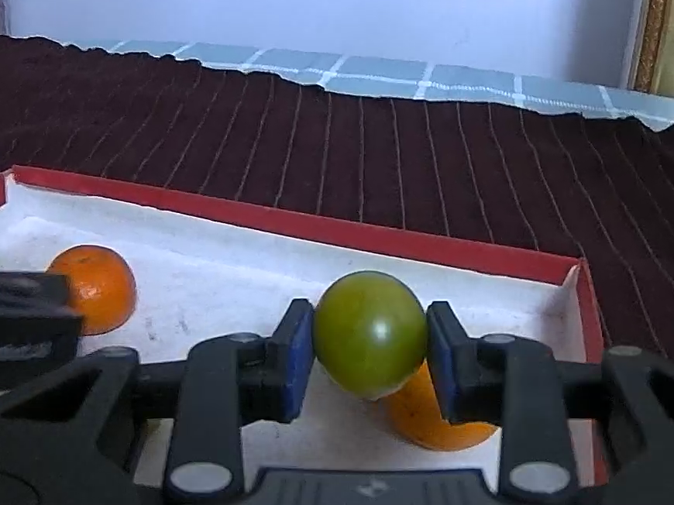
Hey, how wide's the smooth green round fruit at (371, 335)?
28 mm.
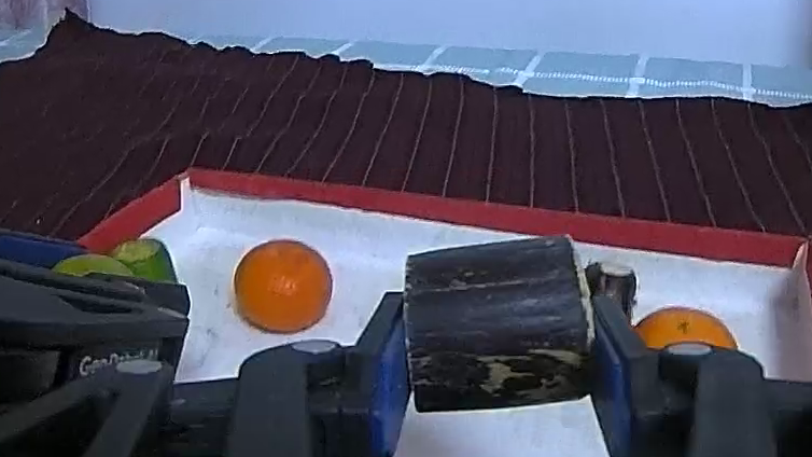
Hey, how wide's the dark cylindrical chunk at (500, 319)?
29 mm.
